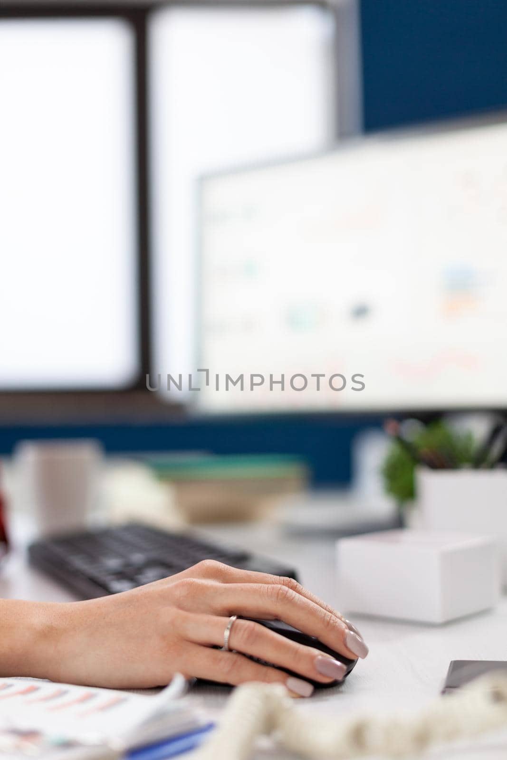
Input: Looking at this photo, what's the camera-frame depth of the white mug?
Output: 127.3 cm or so.
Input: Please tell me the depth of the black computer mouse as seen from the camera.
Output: 67.9 cm from the camera.
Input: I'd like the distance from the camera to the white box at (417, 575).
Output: Approximately 80.6 cm.
